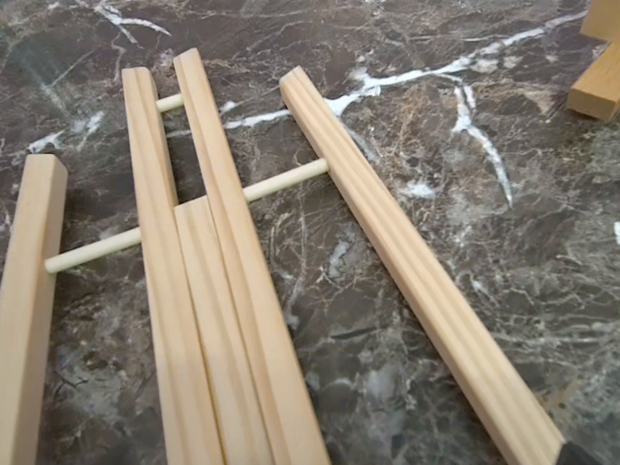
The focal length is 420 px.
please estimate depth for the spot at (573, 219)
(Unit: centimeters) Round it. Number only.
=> 16
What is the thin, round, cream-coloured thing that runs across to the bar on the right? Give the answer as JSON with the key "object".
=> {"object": "dowel rod"}
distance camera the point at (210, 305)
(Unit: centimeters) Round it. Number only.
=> 16
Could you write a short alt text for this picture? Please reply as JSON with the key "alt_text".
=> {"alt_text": "Pale wooden bars joined by thin round dowels, lying on a dark brown marbled surface with white veins"}
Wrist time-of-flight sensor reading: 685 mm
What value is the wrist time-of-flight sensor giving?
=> 685 mm
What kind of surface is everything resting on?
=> It is a dark brown, marble-like surface with white veins.
